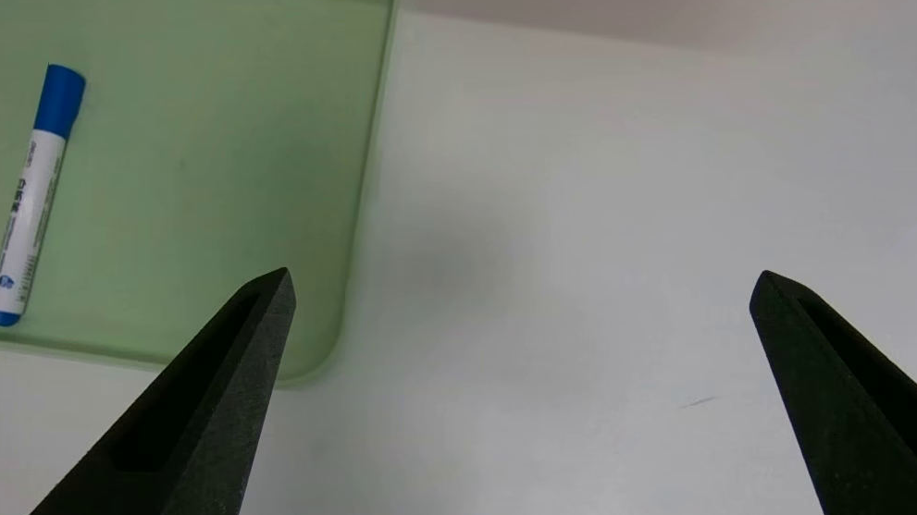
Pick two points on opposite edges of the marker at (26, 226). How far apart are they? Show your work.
True span ≈ 14.5 cm
Edges: (1, 325), (68, 68)
Apparent span = √((68 - 1)² + (325 - 68)²) = 266 px
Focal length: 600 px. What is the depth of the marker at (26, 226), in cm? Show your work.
Distance from the camera = focal length · true span / apparent span = 600 · 14.5 / 266 = 32.7 cm
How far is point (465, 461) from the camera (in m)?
0.327
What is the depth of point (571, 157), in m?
0.346
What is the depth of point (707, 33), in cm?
35.6
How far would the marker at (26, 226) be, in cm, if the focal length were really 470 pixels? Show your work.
Distance from the camera = focal length · true span / apparent span = 470 · 14.5 / 266 = 25.6 cm
